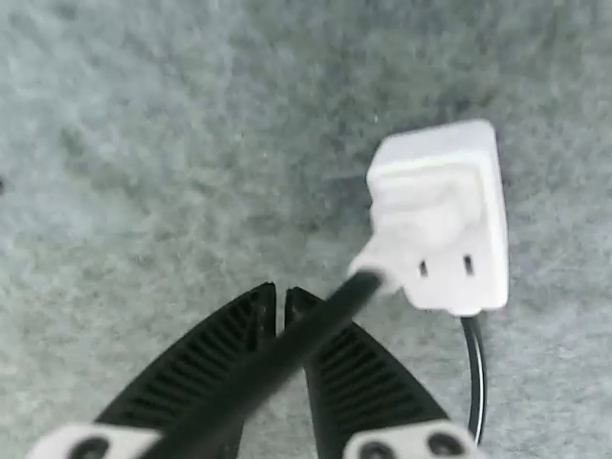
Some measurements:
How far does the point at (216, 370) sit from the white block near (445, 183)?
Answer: Measured point to point, the white block near (445, 183) and the point at (216, 370) are 6.6 centimetres apart.
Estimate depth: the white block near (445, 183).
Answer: The white block near (445, 183) appears at a camera distance of 10.0 centimetres.
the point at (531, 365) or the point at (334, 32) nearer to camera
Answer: Measured from the camera, the closer of the point at (531, 365) and the point at (334, 32) is the point at (334, 32).
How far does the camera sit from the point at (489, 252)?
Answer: The point at (489, 252) has a depth from the camera of 10.8 centimetres.
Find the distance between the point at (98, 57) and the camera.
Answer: From the viewpoint of this photo, the point at (98, 57) is 11.6 centimetres away.
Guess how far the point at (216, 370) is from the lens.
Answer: The point at (216, 370) sits 9.3 centimetres from the camera.
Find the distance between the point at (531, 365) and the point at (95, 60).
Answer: As the crow flies, the point at (531, 365) to the point at (95, 60) is 17.6 centimetres.
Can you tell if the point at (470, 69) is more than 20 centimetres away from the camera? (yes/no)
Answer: No.
